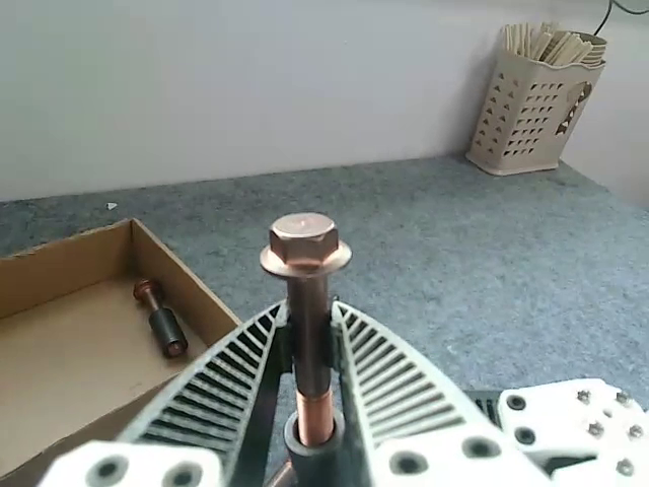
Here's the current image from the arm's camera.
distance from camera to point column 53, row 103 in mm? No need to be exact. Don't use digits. four hundred seventeen millimetres
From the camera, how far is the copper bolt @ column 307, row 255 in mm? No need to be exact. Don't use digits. one hundred six millimetres
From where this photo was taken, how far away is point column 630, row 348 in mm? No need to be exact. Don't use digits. four hundred eleven millimetres
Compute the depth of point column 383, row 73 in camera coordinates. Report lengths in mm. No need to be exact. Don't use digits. five hundred sixty-two millimetres
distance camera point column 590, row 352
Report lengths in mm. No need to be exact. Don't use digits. four hundred millimetres
